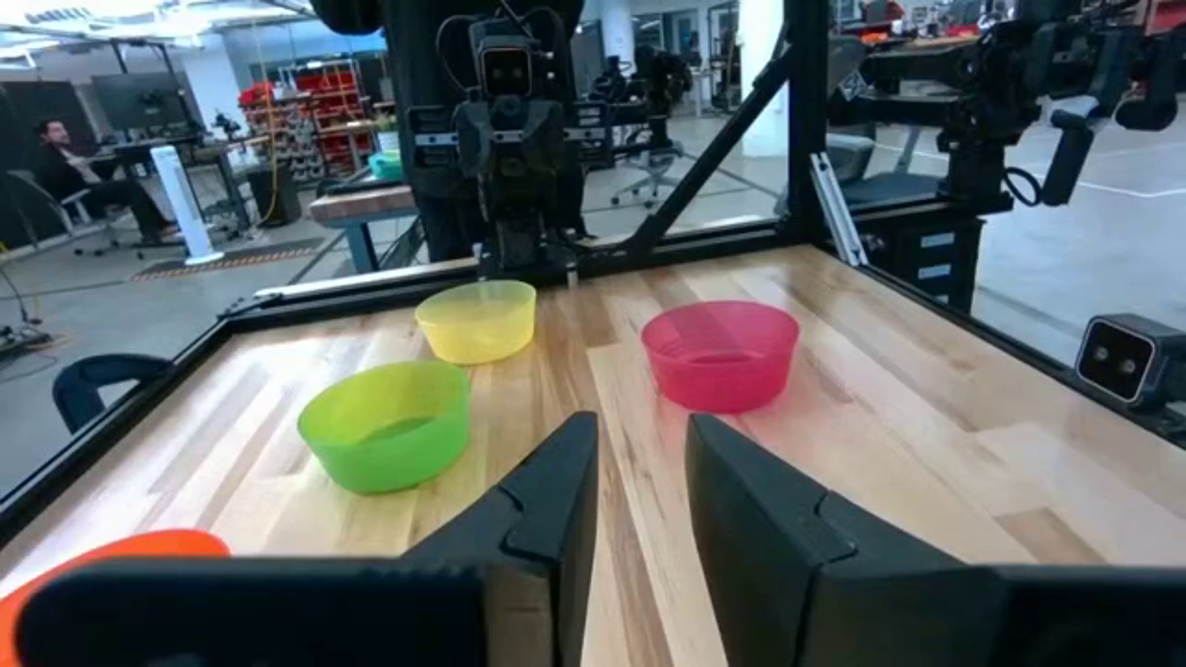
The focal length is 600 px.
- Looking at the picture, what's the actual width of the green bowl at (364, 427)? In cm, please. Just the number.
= 10.1
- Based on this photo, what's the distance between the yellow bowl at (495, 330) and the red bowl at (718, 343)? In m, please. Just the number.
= 0.202
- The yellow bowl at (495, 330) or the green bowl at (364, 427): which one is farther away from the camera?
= yellow bowl
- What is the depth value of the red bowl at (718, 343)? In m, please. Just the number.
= 0.518
